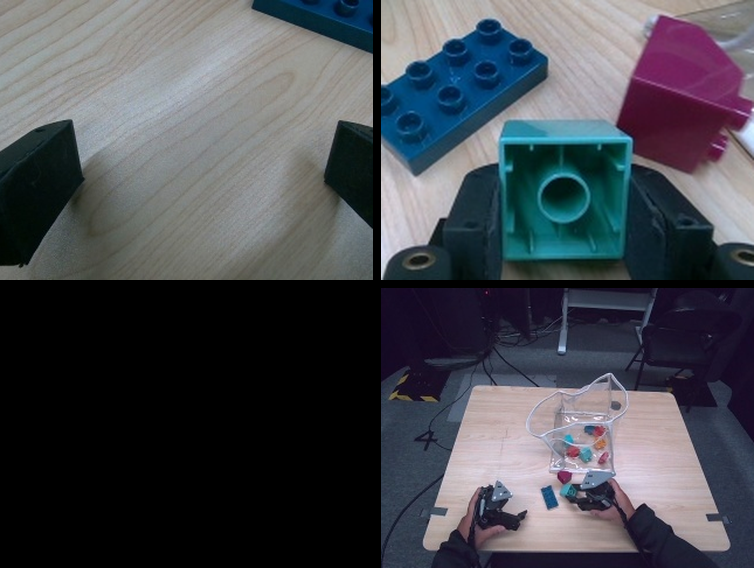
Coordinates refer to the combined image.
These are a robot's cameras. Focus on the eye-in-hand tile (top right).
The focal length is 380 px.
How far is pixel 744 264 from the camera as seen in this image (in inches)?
2.53

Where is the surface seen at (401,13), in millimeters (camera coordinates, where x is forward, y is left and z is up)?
(167, 74, 56)

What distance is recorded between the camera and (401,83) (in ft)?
0.42

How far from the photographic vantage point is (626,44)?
165 millimetres

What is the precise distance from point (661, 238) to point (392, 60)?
0.13 meters

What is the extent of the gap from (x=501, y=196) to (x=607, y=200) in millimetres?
26

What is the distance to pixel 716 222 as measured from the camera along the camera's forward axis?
119 mm

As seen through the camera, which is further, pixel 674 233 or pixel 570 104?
pixel 570 104

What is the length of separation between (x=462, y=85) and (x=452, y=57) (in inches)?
0.43

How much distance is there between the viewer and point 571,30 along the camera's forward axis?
0.17m

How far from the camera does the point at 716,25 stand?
0.17m

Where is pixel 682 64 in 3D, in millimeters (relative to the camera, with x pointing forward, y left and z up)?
(114, -32, 21)

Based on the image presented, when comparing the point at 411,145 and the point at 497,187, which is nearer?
the point at 497,187

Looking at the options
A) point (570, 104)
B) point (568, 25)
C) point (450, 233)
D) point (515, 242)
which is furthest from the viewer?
point (568, 25)

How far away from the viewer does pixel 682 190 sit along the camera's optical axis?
0.12m

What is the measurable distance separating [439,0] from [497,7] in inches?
1.07

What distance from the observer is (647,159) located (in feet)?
0.43

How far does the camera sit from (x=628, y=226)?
0.09m

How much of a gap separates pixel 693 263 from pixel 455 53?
0.11 m

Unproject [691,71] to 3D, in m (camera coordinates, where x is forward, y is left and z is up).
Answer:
(0.112, -0.034, 0.019)

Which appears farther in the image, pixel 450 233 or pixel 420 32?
pixel 420 32

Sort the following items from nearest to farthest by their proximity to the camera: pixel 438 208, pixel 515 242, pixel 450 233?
pixel 450 233 < pixel 515 242 < pixel 438 208
